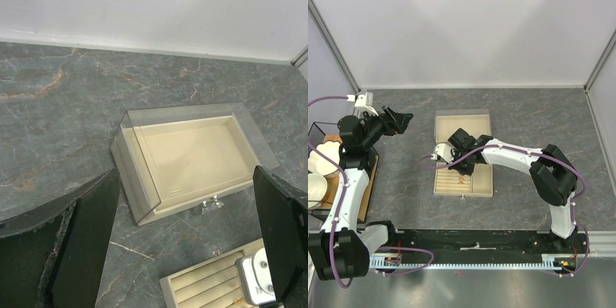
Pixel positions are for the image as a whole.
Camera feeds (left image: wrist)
Measured from the fingertips, the shallow beige open box at (139, 173) is 23.3 cm away.
